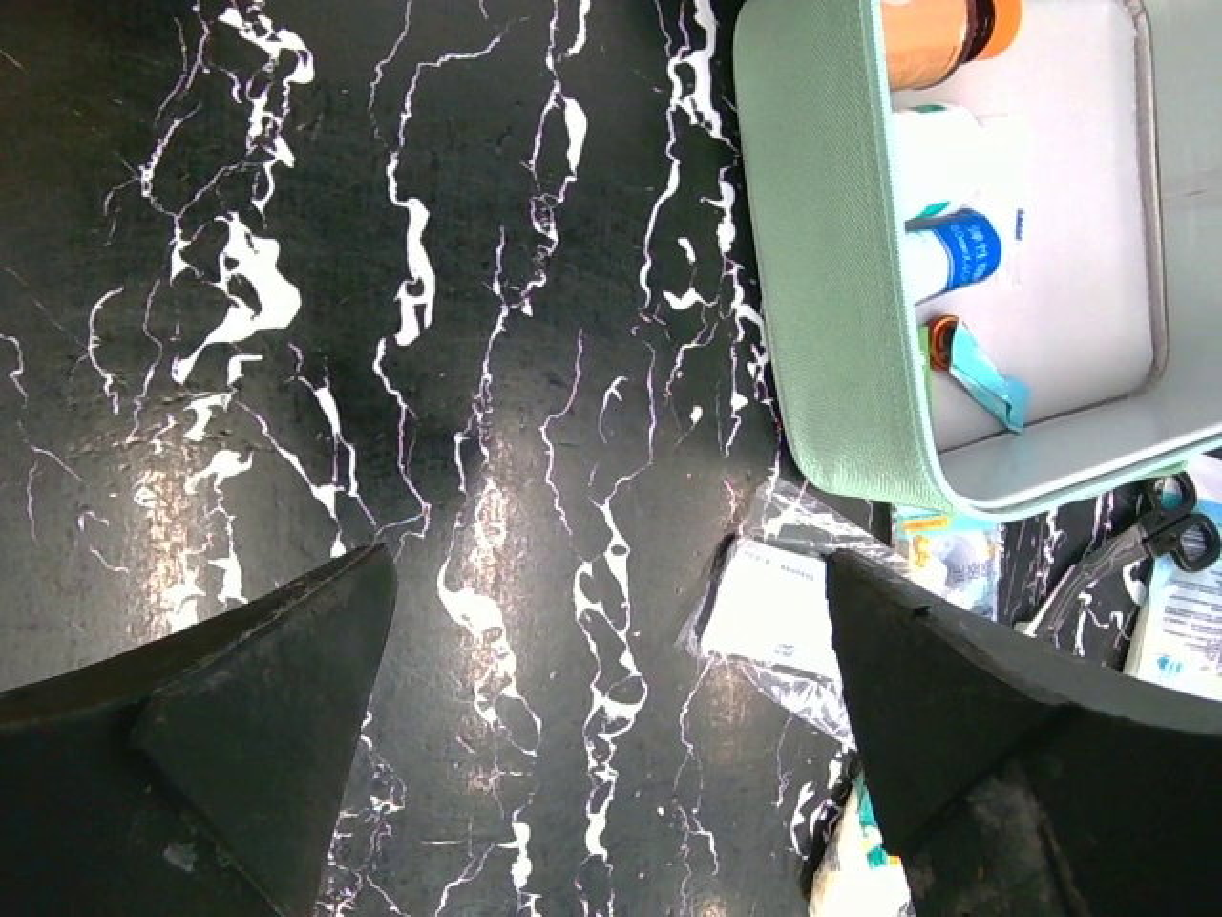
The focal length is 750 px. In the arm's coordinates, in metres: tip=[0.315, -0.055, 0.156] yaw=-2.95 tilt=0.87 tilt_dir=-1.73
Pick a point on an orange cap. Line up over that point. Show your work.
Orange cap: pixel (1007, 33)
Where the gripper would land: (467, 491)
Offset right in the picture ≈ 0.216 m
Offset up in the picture ≈ 0.190 m
Picture right, in the arm's axes = (cos(yaw), sin(yaw)) = (cos(-2.95), sin(-2.95)) = (-0.982, -0.190)
Picture up, in the arm's axes = (-sin(yaw), cos(yaw)) = (0.190, -0.982)
Move = offset right × picture right + offset up × picture up = 0.216 × (-0.982, -0.190) + 0.190 × (0.190, -0.982) = (-0.176, -0.228) m
Target = tip + move = (0.315, -0.055) + (-0.176, -0.228) = (0.139, -0.283) m
Length of the move = √((-0.176)² + (-0.228)²) = 0.288 m
Lined up to begin with (within 0.02 m)? 0.288 ≥ 0.02, so no
